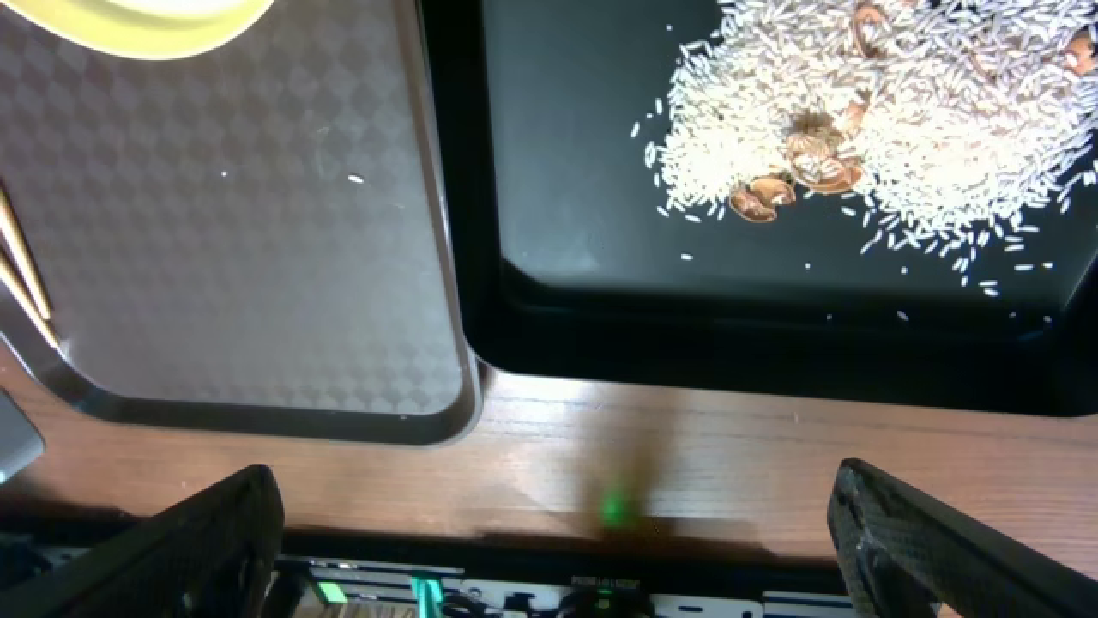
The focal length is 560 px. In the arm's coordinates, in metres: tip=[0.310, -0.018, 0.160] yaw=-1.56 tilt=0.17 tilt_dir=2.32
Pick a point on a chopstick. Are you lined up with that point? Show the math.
Chopstick: at (31, 275)
Going straight down, the gripper lands at: (597, 183)
Gap right in the image ≈ -0.327 m
Gap up in the image ≈ -0.073 m
Image right, in the arm's axes = (cos(yaw), sin(yaw)) = (cos(-1.56), sin(-1.56)) = (0.011, -1.000)
Image up, in the arm's axes = (-sin(yaw), cos(yaw)) = (1.000, 0.011)
Move = gap right × image right + gap up × image up = -0.327 × (0.011, -1.000) + (-0.073) × (1.000, 0.011) = (-0.077, 0.326) m
Goal = tip + move = (0.310, -0.018) + (-0.077, 0.326) = (0.233, 0.308) m
Distance to move = √((-0.077)² + 0.326²) = 0.335 m
Lined up (within 0.02 m)? 0.335 ≥ 0.02, so no
